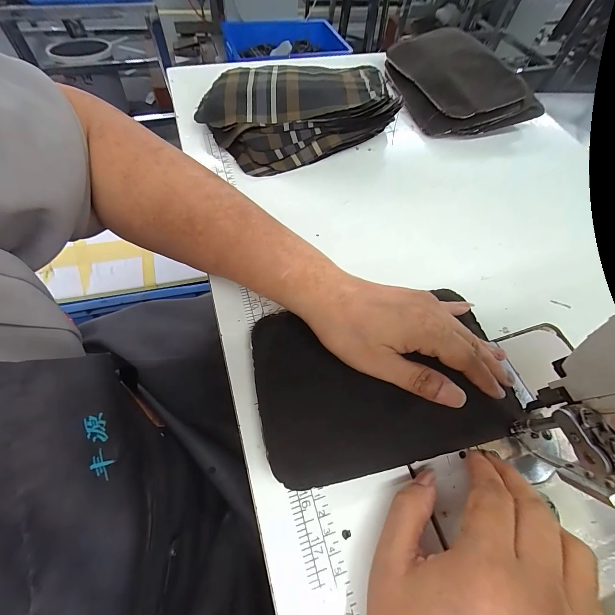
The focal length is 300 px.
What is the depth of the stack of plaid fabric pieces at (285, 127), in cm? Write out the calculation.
Edges: (194, 113), (397, 113)
Physical span ≈ 24.9 cm
Span in the image = 397 - 194 = 203 px
Depth = focal length * physical span / span in the image = 300 * 24.9 / 203 = 36.8 cm
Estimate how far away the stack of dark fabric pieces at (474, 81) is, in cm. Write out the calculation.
Edges: (386, 53), (544, 111)
Physical span ≈ 23.7 cm
Span in the image = sqrt((544 - 386)^2 + (111 - 53)^2) = 168 px
Depth = focal length * physical span / span in the image = 300 * 23.7 / 168 = 42.3 cm
